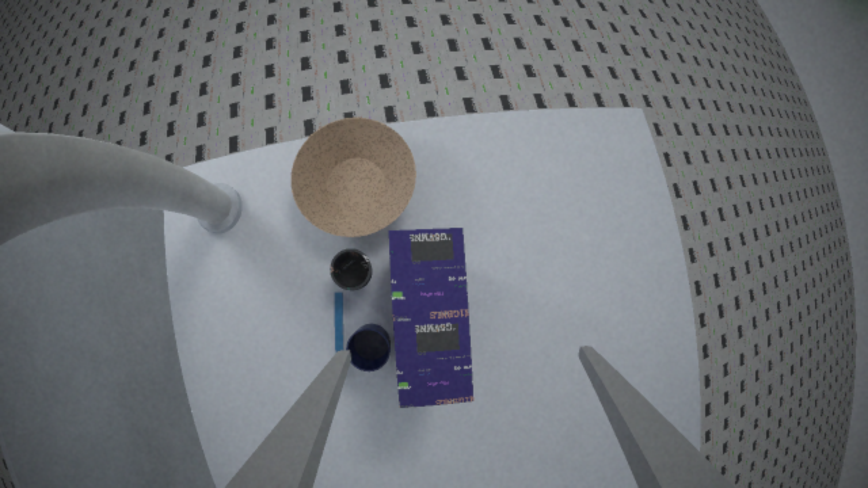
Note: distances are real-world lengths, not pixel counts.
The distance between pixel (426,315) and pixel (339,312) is 258 millimetres.
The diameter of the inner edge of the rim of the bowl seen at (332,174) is 197 millimetres.
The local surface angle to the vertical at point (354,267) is 90 degrees.
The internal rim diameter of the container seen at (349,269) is 54 millimetres.
